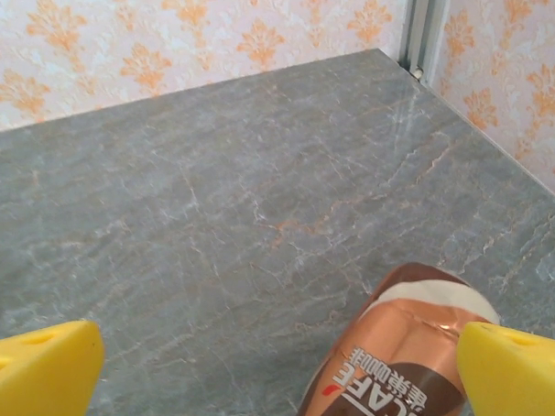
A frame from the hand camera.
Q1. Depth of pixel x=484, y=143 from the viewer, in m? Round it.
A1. 0.32 m.

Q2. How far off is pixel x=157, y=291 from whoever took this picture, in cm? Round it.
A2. 25 cm.

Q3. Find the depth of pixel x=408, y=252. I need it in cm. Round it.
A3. 25 cm.

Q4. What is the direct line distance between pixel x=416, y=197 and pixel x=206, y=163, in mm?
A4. 191 mm.

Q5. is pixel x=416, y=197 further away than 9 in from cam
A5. Yes.

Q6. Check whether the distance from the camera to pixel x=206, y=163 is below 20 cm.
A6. No.

